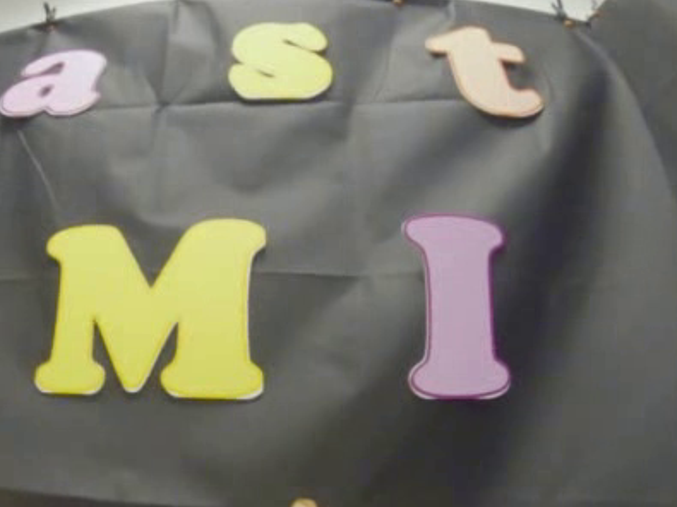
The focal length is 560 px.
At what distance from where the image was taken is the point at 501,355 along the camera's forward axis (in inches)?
30.61

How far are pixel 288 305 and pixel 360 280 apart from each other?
118 mm

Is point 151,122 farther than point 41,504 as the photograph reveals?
Yes

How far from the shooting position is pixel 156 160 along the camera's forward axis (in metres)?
0.943

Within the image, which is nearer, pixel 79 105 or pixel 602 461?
pixel 602 461

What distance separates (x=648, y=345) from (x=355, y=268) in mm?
502

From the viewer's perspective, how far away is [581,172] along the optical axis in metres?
0.954

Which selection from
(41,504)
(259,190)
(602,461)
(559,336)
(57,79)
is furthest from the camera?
(57,79)

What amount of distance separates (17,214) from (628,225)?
1089mm

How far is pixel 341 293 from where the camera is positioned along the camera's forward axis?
0.816 meters

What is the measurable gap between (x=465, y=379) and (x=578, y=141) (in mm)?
596

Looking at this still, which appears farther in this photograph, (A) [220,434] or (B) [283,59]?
(B) [283,59]

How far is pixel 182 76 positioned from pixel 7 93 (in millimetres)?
413

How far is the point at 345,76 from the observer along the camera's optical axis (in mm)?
1093

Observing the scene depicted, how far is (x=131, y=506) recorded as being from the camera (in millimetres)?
633

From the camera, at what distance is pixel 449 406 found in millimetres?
743

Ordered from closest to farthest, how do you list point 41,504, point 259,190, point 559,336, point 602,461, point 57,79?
point 41,504 < point 602,461 < point 559,336 < point 259,190 < point 57,79

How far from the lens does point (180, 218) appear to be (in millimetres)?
874

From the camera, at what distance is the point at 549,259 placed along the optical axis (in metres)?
0.863

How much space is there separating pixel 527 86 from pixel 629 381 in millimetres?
692

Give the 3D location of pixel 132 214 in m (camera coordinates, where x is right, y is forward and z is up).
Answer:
(-0.333, 0.871, 0.083)

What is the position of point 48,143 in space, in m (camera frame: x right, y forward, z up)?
(-0.534, 0.957, 0.278)

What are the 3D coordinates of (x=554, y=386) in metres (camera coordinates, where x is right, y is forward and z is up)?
(0.332, 0.760, -0.196)
